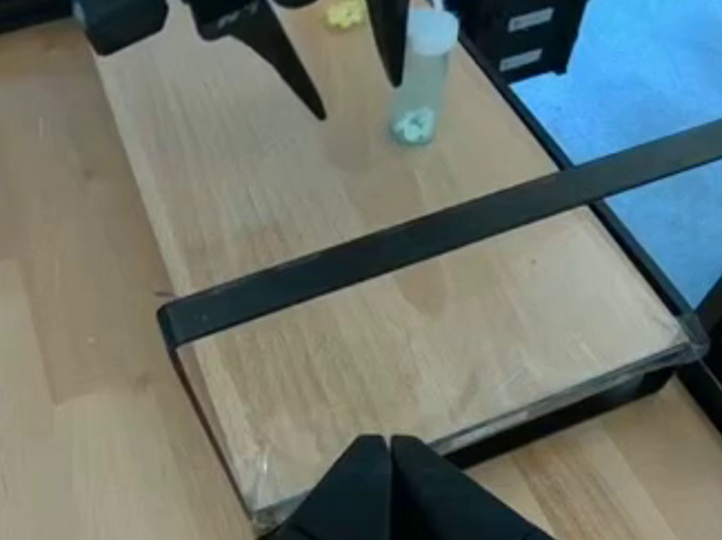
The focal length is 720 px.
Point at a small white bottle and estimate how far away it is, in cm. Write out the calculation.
Location: (416, 107)
Edge pixels: (410, 146), (436, 10)
Span in the image = √((436 − 410)² + (146 − 10)²) = 138 px
Actual span ≈ 6.5 cm
Distance from the camera = focal length × actual span / span in the image = 720 × 6.5 / 138 = 33.9 cm
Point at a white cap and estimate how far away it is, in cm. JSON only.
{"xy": [432, 21], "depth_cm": 32.2}
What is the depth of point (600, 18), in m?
1.813
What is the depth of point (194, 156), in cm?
36.9
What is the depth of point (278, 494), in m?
0.274
